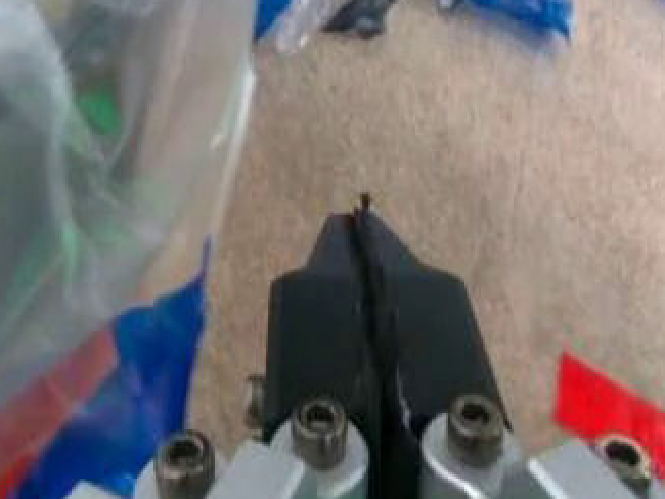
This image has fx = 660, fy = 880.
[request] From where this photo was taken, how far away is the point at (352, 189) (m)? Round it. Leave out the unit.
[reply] 0.51
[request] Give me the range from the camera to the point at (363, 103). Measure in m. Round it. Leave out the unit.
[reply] 0.55
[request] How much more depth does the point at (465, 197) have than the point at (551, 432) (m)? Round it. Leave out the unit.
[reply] 0.07
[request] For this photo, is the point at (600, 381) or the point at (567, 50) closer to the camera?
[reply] point at (600, 381)
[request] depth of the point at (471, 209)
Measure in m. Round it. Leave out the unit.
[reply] 0.55
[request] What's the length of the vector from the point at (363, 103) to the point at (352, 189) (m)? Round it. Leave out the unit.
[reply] 0.07
